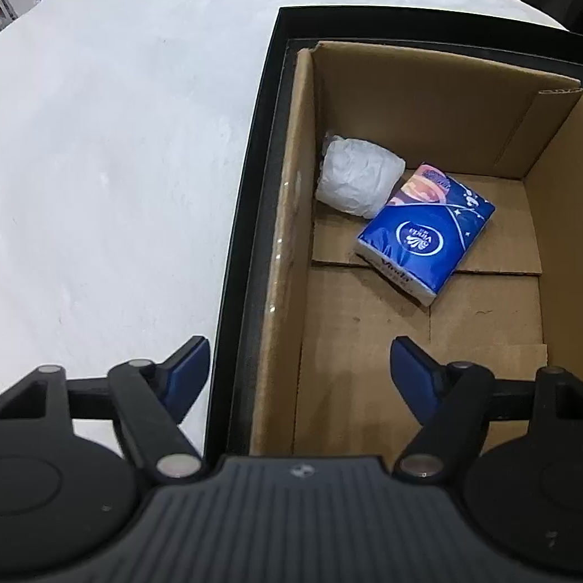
### Not the length, the width: how wide is the blue tissue pack? Round it. Tell me briefly.
Probably around 2 in.

